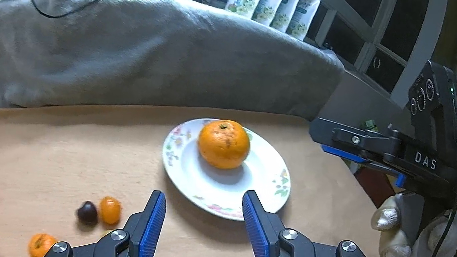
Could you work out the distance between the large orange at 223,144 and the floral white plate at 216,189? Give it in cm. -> about 6.0 cm
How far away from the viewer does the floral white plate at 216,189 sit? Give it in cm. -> about 26.2 cm
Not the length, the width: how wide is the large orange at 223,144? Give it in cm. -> about 6.9 cm
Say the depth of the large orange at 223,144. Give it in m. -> about 0.257 m
